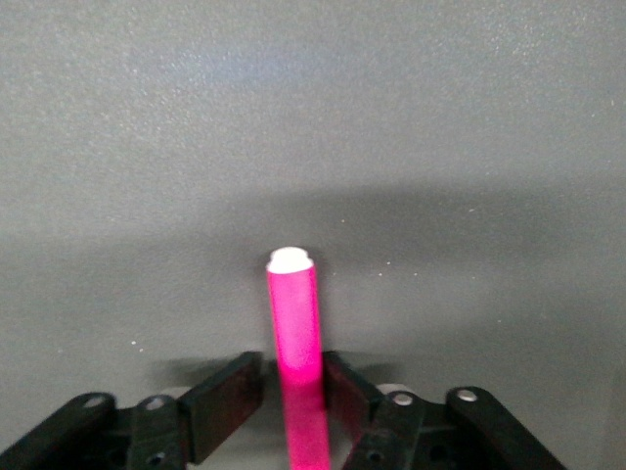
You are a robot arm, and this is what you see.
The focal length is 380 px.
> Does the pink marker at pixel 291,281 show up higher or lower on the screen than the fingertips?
higher
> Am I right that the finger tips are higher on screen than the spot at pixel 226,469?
yes
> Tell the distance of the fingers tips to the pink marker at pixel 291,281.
6.5 cm
